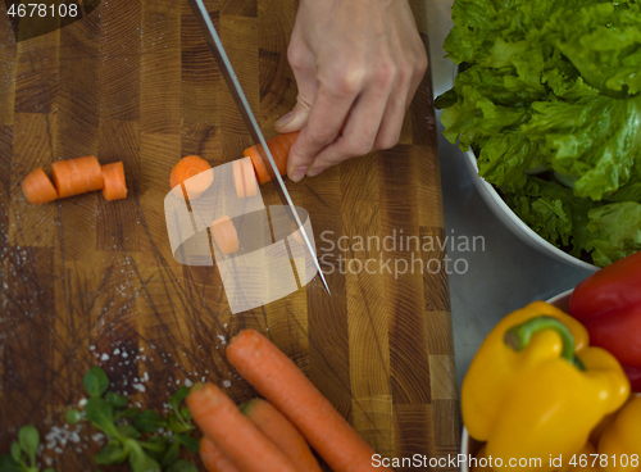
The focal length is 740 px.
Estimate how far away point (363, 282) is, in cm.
53.3
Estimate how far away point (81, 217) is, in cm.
50.9
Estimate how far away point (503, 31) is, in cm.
48.9
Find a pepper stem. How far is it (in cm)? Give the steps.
Position in the image: (536, 326)
Opposite edges: (509, 328), (573, 345)
Apparent span = √((573 - 509)² + (345 - 328)²) = 66 px
Actual span ≈ 4.0 cm
Distance from the camera = focal length · actual span / apparent span = 740 · 4.0 / 66 = 44.8 cm
